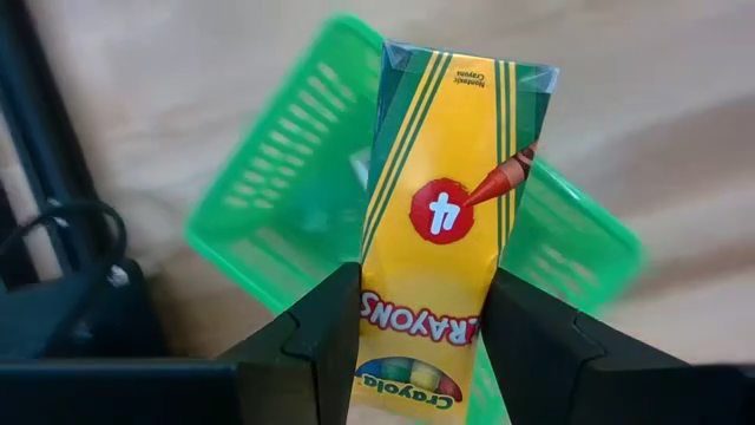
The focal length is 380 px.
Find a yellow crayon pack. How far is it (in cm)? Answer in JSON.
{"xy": [463, 102], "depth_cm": 8.1}
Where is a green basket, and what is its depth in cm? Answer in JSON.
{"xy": [274, 226], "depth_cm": 20.6}
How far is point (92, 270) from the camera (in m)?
0.20
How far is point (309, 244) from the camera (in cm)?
21.1
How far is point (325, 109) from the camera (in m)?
0.17
